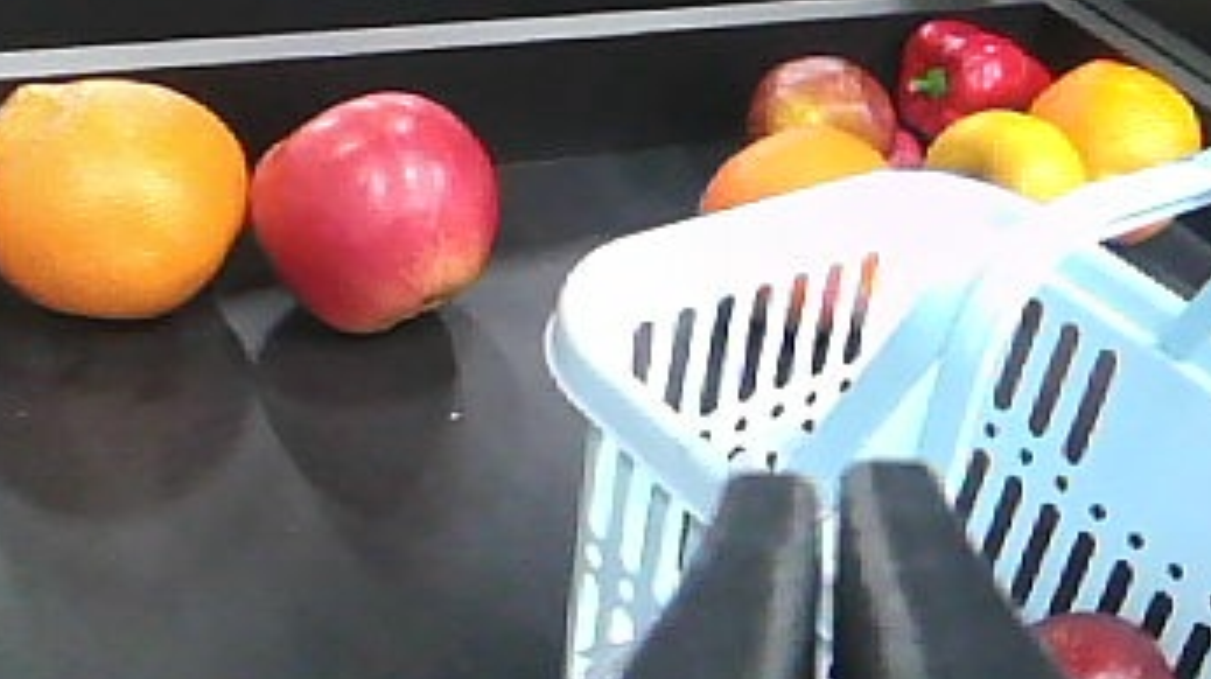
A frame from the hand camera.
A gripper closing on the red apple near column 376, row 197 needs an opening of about 9.2 cm.
